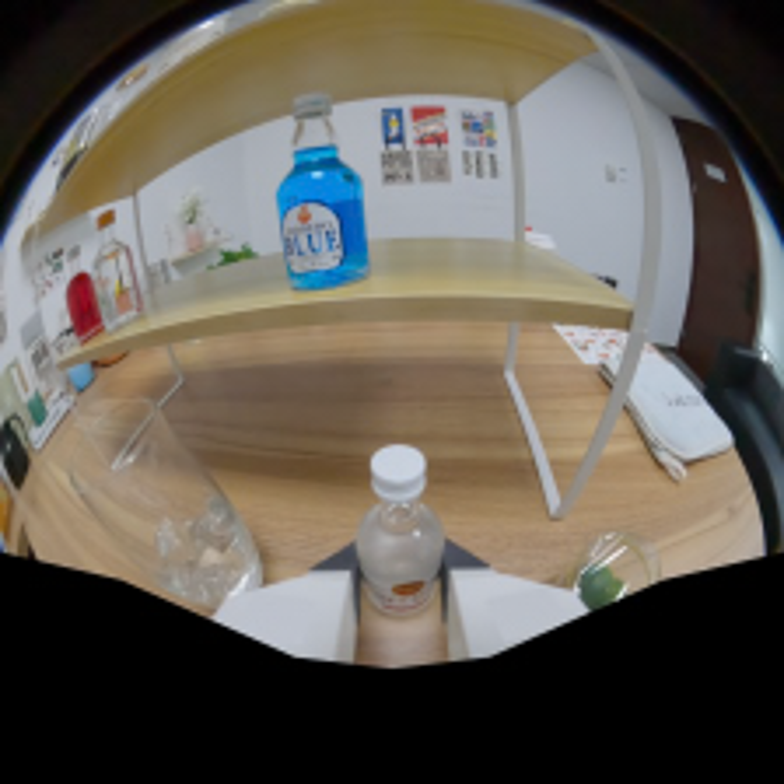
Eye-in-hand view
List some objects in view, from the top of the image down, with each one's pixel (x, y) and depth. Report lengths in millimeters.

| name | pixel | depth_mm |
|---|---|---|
| potted flower | [190, 208] | 967 |
| blue liquid bottle | [323, 236] | 111 |
| glass with green lime | [617, 565] | 107 |

